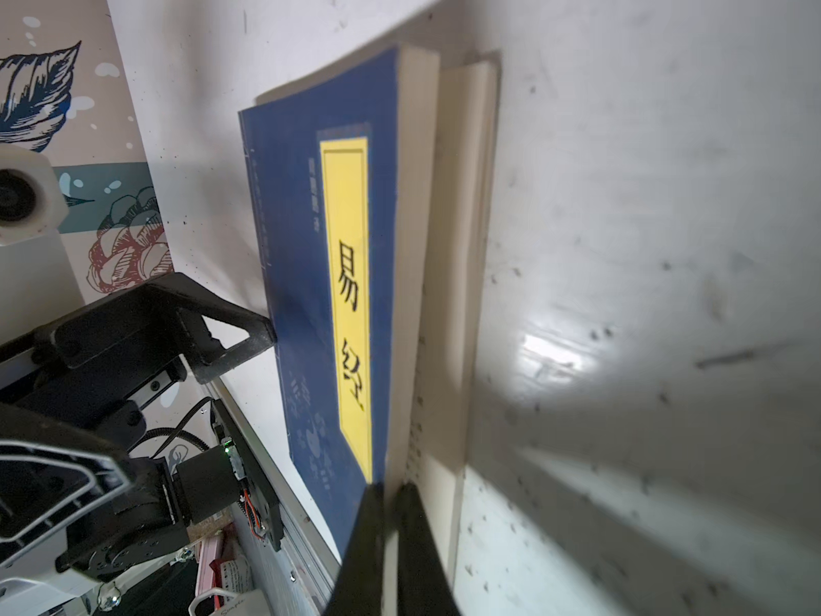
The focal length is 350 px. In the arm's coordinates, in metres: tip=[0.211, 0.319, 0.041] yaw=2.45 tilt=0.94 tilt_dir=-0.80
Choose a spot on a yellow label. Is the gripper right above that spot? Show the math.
Yellow label: pixel (343, 152)
Going straight down, the gripper lands at: (443, 462)
Error right in the picture: about -0.025 m
Error up in the picture: about 0.082 m
Picture right, in the arm's axes = (cos(yaw), sin(yaw)) = (cos(2.45), sin(2.45)) = (-0.770, 0.638)
Picture up, in the arm's axes = (-sin(yaw), cos(yaw)) = (-0.638, -0.770)
Move = error right * picture right + error up * picture up = -0.025 * (-0.770, 0.638) + 0.082 * (-0.638, -0.770) = (-0.033, -0.079) m
Goal = tip + move = (0.211, 0.319) + (-0.033, -0.079) = (0.178, 0.240) m
Length of the move = sqrt((-0.033)^2 + (-0.079)^2) = 0.086 m
Lined up (within 0.02 m)? 0.086 >= 0.02, so no
